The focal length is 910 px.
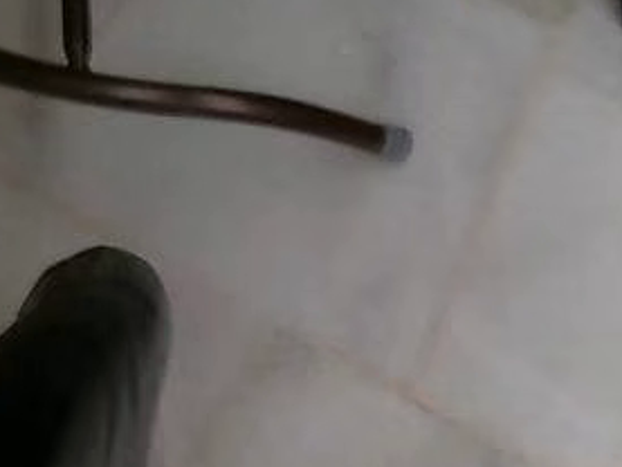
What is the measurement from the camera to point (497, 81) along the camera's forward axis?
2.094 ft

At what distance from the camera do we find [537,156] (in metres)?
0.626

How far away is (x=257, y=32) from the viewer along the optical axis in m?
0.668

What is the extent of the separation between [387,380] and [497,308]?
0.294 ft

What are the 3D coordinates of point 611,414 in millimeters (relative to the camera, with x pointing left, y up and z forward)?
(-199, -120, 594)

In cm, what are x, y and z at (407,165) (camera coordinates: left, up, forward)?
(-6.8, 4.8, 63.9)

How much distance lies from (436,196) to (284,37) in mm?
163

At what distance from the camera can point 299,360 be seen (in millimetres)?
629

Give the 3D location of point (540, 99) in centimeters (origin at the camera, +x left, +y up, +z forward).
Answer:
(-16.0, 9.3, 63.2)

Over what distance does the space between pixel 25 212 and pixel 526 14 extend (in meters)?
0.393

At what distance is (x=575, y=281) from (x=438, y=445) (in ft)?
0.474

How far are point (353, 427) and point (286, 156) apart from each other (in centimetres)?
19.8

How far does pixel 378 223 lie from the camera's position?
63.6 cm

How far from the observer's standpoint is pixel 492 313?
2.018 ft

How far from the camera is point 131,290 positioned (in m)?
0.095

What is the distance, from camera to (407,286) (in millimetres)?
626

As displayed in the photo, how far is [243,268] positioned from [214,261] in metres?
0.022

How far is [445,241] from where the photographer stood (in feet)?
2.057
